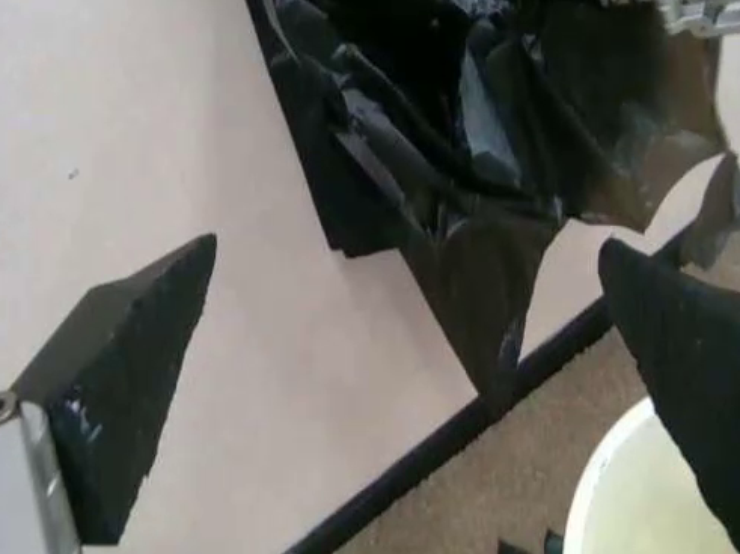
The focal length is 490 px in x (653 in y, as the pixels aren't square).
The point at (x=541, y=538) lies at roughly 59.7 centimeters from the camera.
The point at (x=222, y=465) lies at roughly 51.8 centimeters from the camera.
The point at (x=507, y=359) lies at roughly 42.8 centimeters from the camera.
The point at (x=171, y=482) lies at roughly 49.8 centimeters from the camera.
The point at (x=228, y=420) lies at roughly 49.6 centimeters from the camera.
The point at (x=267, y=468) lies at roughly 54.8 centimeters from the camera.
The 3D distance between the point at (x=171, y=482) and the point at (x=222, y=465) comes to 5.1 centimeters.
